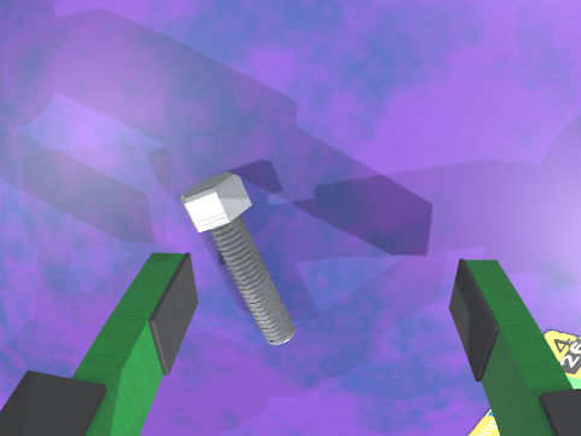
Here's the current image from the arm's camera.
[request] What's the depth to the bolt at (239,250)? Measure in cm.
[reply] 13.1
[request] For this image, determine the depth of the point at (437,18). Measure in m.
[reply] 0.110
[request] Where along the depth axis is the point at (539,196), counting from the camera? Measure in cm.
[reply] 12.8
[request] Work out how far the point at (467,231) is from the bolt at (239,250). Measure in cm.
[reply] 7.8
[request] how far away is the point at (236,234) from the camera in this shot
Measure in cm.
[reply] 13.1
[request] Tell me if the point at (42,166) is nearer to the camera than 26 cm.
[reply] Yes.
